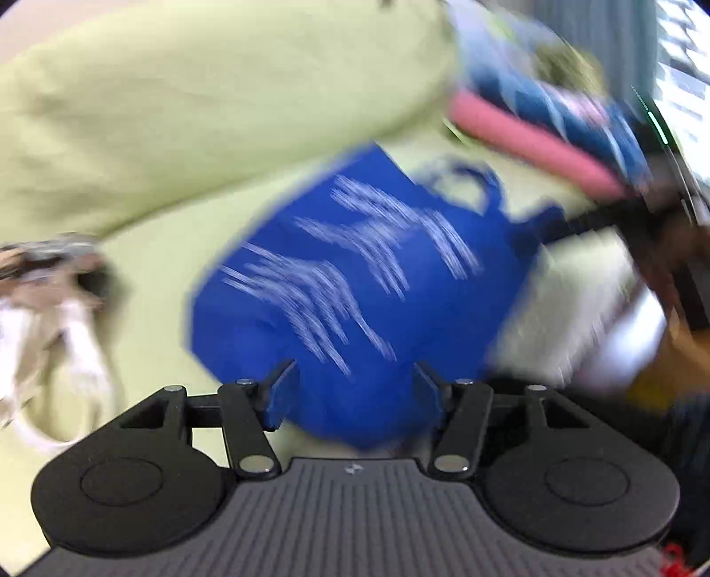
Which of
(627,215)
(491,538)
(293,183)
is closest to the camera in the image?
(491,538)

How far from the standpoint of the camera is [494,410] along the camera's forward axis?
0.09 m

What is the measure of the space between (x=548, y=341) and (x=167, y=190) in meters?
0.64

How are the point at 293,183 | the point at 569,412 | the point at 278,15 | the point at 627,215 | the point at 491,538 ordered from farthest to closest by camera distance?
the point at 293,183 > the point at 278,15 > the point at 627,215 > the point at 569,412 > the point at 491,538

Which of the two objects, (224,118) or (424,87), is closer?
(224,118)

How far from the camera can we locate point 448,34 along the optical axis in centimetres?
59.5

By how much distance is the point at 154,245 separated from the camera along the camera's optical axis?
1.757 ft

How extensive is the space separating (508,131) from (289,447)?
0.78m

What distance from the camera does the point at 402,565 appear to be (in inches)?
1.42

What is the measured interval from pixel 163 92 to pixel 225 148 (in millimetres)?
164

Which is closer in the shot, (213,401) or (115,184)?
(213,401)

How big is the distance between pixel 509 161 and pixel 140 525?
2.818ft

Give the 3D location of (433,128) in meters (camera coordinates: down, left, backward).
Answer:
(-0.402, -0.179, -0.729)

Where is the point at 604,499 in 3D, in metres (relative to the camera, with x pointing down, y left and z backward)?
(0.038, -0.045, -0.040)

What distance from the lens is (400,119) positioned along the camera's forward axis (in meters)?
0.67

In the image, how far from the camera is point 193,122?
0.47 m

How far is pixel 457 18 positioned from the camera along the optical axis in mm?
565

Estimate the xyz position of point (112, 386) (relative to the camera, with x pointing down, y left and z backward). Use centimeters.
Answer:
(10.9, 29.1, -30.3)

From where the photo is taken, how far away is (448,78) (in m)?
0.67

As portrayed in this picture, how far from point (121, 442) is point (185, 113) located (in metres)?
0.57

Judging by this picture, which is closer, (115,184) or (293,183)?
(115,184)

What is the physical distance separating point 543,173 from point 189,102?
0.74 m

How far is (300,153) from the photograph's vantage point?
1.996ft
